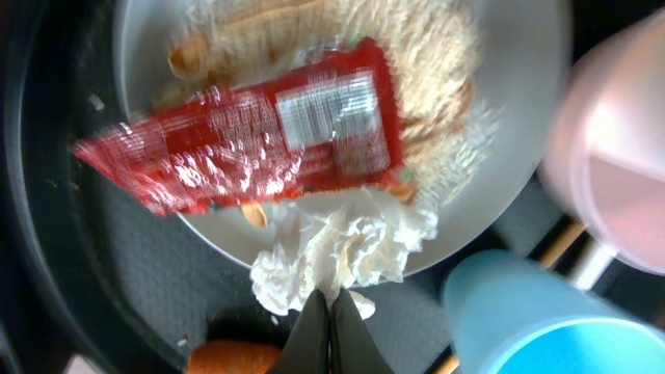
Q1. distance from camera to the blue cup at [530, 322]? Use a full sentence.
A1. Seen from the camera, the blue cup at [530, 322] lies at a depth of 0.124 m.

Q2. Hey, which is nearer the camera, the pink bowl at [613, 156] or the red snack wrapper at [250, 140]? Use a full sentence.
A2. In the depth comparison of the pink bowl at [613, 156] and the red snack wrapper at [250, 140], the closer one is the red snack wrapper.

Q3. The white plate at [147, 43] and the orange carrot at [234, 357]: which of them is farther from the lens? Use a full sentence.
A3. Of the pair the white plate at [147, 43] and the orange carrot at [234, 357], the one farther out is the orange carrot.

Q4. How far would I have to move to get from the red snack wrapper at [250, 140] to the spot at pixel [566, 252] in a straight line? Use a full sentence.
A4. The 3D distance between the red snack wrapper at [250, 140] and the spot at pixel [566, 252] comes to 0.202 m.

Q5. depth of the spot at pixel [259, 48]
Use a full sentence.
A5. In camera coordinates, the spot at pixel [259, 48] has a depth of 0.137 m.

